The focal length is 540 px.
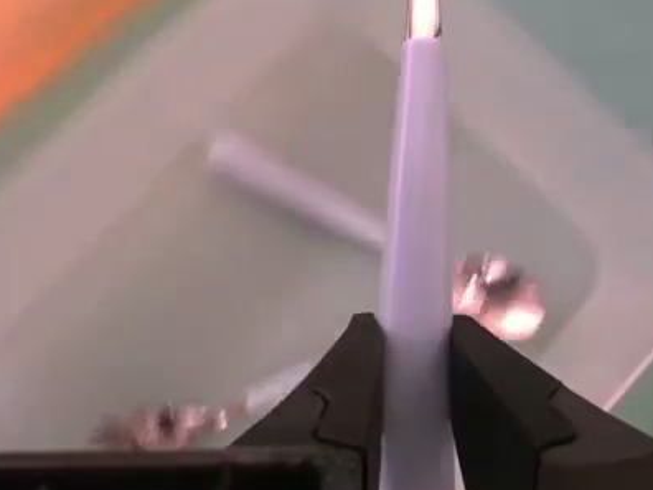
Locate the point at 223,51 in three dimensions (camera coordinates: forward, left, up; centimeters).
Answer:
(24.2, 4.6, 8.6)

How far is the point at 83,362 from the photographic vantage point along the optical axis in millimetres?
230

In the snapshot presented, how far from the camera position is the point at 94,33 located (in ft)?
0.807

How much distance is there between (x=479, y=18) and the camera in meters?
0.240

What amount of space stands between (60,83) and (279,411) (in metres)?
0.230

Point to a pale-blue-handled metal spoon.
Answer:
(414, 226)

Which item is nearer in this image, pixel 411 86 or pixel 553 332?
pixel 411 86

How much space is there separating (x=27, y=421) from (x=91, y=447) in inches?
1.18

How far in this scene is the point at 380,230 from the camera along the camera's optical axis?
0.231 metres

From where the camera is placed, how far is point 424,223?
95mm

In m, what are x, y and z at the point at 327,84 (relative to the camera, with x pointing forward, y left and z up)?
(0.239, -0.001, 0.071)

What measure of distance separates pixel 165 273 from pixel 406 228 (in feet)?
0.527

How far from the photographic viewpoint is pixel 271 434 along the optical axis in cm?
6.1

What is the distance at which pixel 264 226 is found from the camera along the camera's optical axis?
23.3 cm

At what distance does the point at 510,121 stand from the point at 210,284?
150 mm

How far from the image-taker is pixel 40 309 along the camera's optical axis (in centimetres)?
23.3

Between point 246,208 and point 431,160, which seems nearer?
point 431,160
